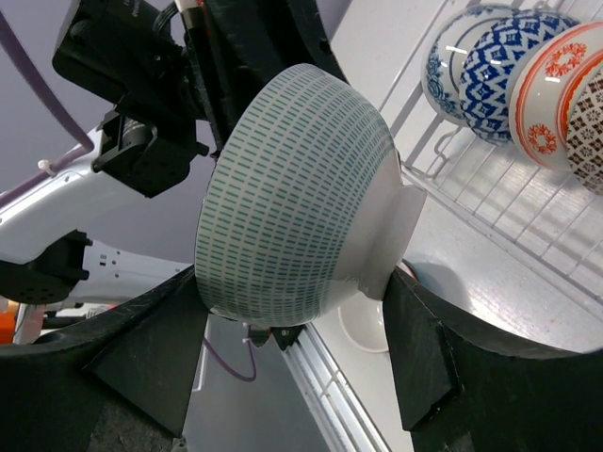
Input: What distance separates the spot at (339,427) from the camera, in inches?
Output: 20.7 inches
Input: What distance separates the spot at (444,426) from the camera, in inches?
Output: 3.2 inches
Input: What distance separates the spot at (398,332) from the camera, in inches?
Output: 4.8 inches
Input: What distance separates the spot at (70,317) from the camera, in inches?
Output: 26.9 inches
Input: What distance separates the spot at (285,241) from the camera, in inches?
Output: 4.5 inches
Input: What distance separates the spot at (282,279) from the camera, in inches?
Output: 4.7 inches
